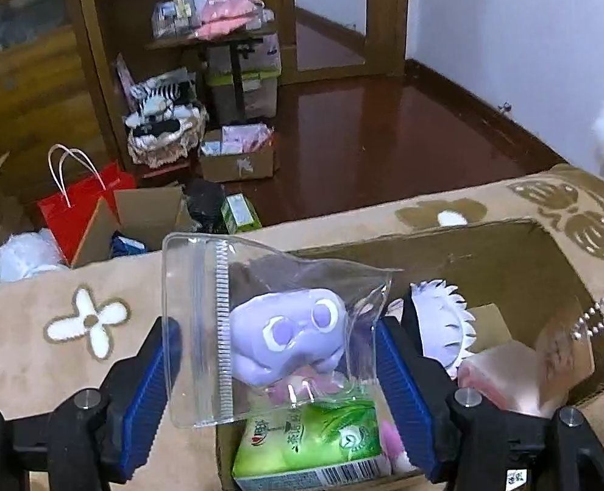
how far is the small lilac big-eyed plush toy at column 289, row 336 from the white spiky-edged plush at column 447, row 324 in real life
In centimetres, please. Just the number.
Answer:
17.7
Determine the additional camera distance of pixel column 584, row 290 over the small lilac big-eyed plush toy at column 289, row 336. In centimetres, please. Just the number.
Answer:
9.0
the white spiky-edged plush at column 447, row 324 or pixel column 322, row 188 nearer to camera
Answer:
white spiky-edged plush at column 447, row 324
